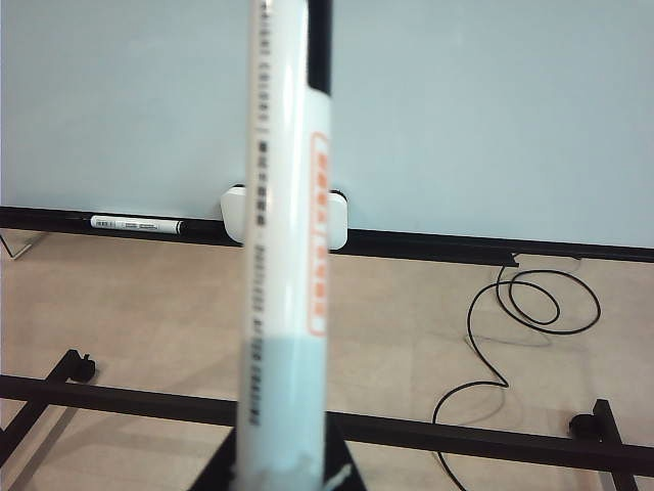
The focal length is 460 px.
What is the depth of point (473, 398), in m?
1.072
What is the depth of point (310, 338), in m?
0.078
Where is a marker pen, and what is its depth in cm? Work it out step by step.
Location: (288, 235)
Edges: (244, 245), (328, 245)
Size in pixels = 328 - 244 = 84 px
True size: about 1.4 cm
Distance from the camera = focal length * true size / size in pixels = 460 * 1.4 / 84 = 7.7 cm
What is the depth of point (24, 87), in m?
0.458
